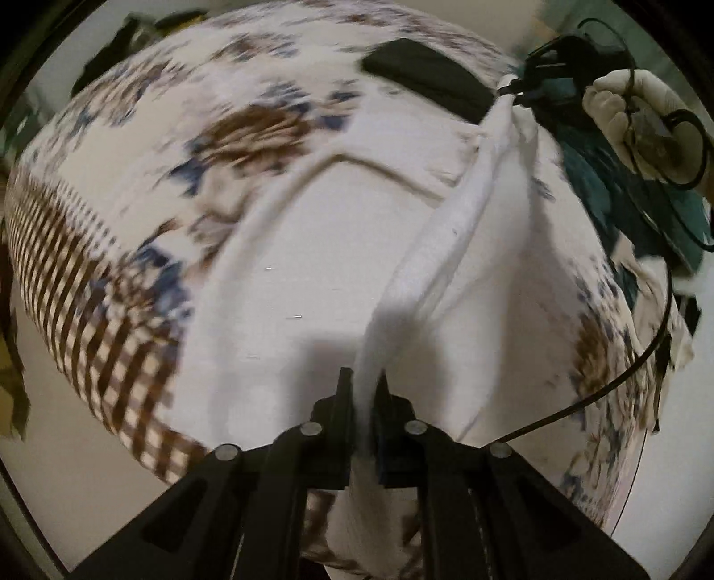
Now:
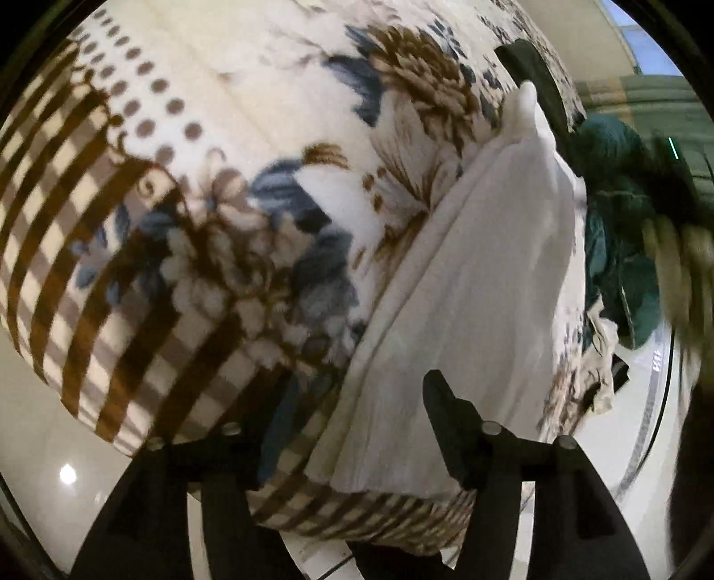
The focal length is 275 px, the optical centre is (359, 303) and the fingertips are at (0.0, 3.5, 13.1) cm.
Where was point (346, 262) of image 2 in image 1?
[178, 277]
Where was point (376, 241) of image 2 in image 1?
[199, 258]
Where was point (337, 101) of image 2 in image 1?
[174, 194]
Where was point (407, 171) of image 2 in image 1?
[220, 209]
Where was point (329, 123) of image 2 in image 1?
[169, 209]
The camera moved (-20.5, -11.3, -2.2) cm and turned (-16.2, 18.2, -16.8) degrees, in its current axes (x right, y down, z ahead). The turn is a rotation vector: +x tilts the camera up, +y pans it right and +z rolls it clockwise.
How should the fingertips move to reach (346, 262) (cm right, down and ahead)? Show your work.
Match in image 1: (178, 277)
Lens distortion: too large to triangulate
Estimated depth ≈ 16.1 cm
Right of the camera = (x - centre x) × depth / focal length = (346 - 359) × 16.1 / 275 = -0.8 cm
Down from the camera = (y - centre y) × depth / focal length = (262 - 303) × 16.1 / 275 = -2.4 cm
Offset = (right, down, depth) - fingertips = (-0.8, -2.4, 16.1) - (0.0, 3.5, 13.1) = (-0.8, -5.9, 3.0) cm
Is that point where the fingertips would close? no
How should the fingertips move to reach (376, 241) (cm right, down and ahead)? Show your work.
Match in image 1: (199, 258)
Lens distortion: too large to triangulate
Estimated depth ≈ 17.2 cm
Right of the camera = (x - centre x) × depth / focal length = (376 - 359) × 17.2 / 275 = 1.1 cm
Down from the camera = (y - centre y) × depth / focal length = (241 - 303) × 17.2 / 275 = -3.9 cm
Offset = (right, down, depth) - fingertips = (1.1, -3.9, 17.2) - (0.0, 3.5, 13.1) = (1.1, -7.4, 4.1) cm
Is that point where the fingertips would close? no
